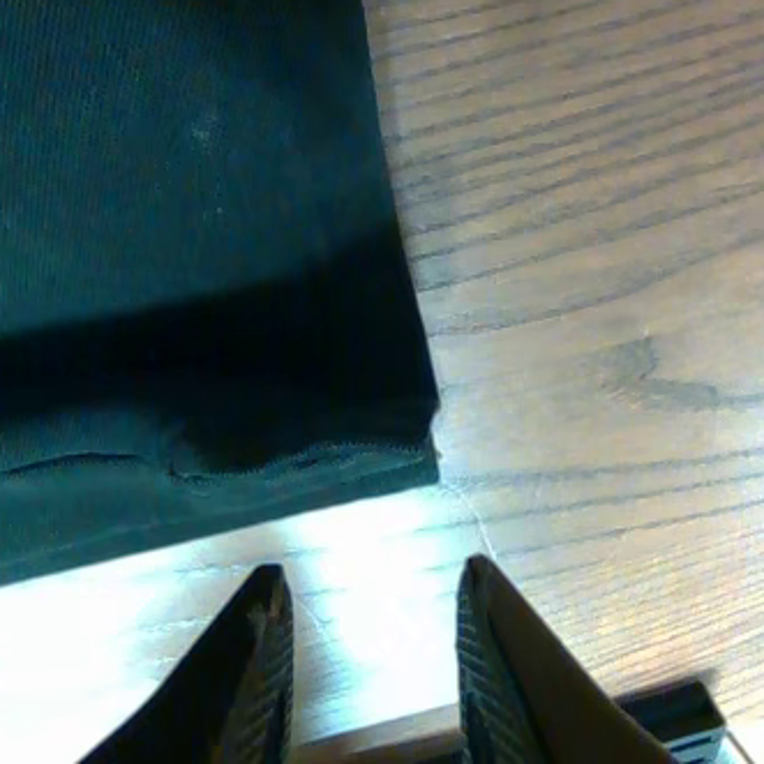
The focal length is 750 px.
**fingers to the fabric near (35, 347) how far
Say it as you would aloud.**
Ten centimetres.

